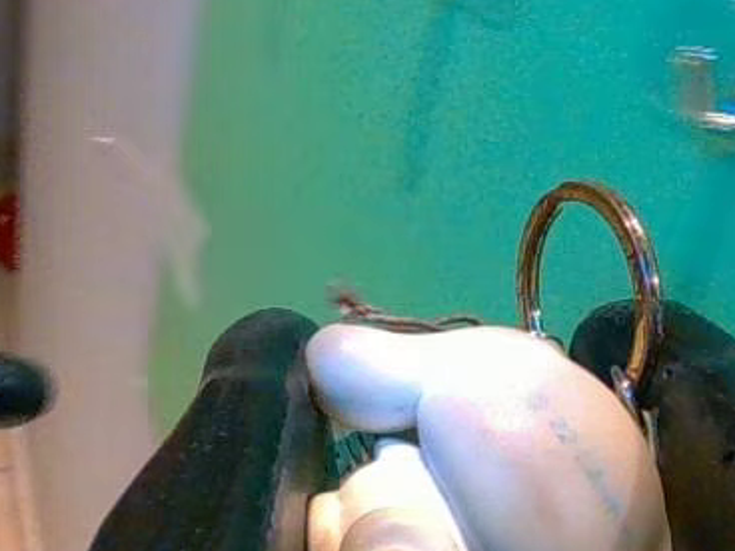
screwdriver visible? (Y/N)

N

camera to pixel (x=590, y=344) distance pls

about 3.5 inches

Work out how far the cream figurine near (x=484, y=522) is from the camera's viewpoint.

about 2.8 inches

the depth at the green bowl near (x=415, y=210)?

green bowl not found

